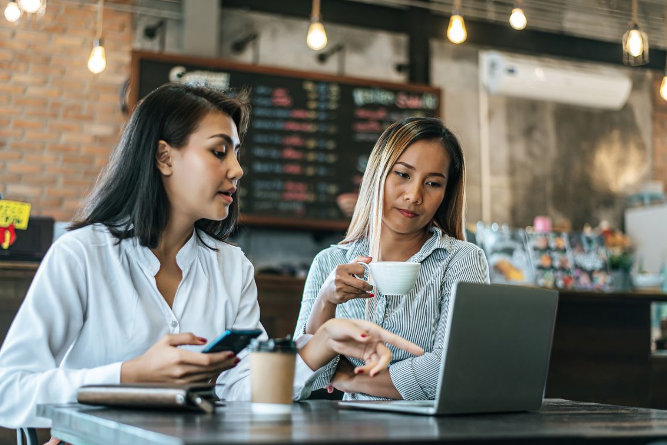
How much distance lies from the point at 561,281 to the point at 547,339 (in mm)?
4189

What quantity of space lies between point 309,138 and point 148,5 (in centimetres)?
161

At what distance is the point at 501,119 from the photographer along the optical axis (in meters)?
6.82

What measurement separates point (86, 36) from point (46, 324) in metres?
4.73

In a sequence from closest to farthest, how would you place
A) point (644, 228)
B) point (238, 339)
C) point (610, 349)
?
point (238, 339) → point (610, 349) → point (644, 228)

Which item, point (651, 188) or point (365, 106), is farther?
point (651, 188)

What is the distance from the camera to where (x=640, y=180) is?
7.25m

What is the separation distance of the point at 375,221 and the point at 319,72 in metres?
4.06

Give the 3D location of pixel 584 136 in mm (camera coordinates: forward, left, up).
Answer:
(7099, -2247, 771)

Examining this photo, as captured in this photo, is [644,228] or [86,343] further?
[644,228]

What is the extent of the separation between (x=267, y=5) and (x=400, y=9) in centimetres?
117

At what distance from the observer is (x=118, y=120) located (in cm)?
581

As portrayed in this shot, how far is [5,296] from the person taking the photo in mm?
3361

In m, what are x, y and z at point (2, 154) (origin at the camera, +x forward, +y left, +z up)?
(5.57, 2.33, 0.48)

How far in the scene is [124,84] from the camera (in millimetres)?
5748

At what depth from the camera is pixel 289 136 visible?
223 inches

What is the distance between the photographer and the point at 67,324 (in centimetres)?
161

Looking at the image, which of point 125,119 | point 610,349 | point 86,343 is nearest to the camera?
point 86,343

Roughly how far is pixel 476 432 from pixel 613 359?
11.7 feet

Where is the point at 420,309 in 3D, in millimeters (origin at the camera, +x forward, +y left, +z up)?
(2108, -232, -233)

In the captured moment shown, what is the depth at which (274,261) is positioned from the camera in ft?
19.7

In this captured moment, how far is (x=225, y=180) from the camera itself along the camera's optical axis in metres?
1.78
